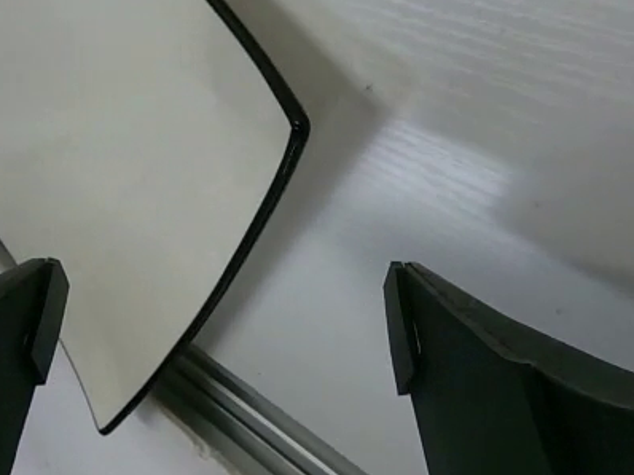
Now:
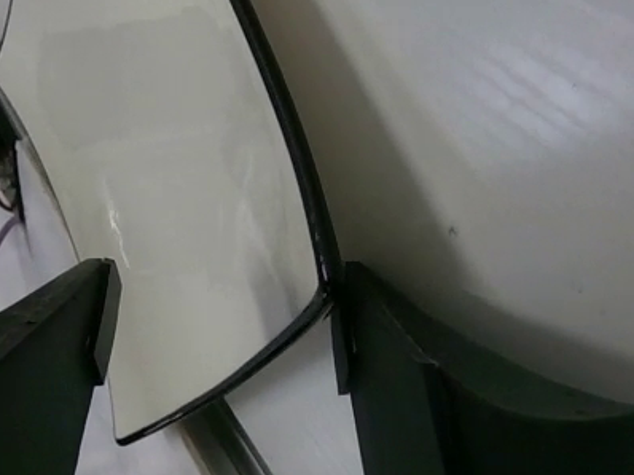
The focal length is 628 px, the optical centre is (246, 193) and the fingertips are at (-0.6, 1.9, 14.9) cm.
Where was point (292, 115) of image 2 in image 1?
[240, 26]
